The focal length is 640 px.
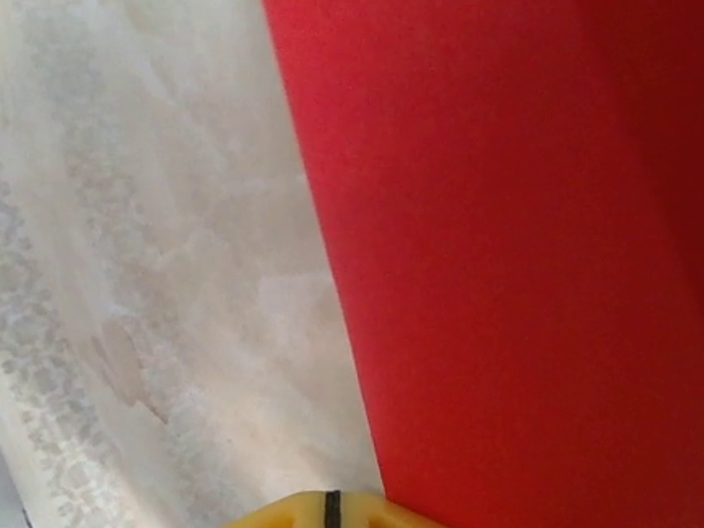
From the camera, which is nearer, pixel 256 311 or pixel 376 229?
pixel 376 229

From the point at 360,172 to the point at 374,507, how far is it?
0.04 meters

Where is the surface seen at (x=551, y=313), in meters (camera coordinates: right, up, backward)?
(0.018, -0.004, -0.057)

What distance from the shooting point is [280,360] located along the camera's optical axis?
98 millimetres

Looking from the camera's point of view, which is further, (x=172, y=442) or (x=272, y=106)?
(x=172, y=442)

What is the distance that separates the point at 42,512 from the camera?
1.590 feet

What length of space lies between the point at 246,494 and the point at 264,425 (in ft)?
0.09

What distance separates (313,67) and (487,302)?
31mm

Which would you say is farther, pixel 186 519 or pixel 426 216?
pixel 186 519

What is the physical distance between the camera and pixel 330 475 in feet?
0.32

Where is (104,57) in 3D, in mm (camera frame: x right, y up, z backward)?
(-44, 36, -111)

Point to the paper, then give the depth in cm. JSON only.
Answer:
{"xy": [542, 214], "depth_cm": 5.4}

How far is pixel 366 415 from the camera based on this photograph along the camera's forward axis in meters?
0.08

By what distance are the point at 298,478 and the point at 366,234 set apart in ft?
0.18

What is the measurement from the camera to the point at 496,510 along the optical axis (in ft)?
0.23

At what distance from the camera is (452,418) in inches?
2.79

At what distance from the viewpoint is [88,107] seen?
0.12m

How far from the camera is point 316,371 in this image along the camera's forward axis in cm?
9.1
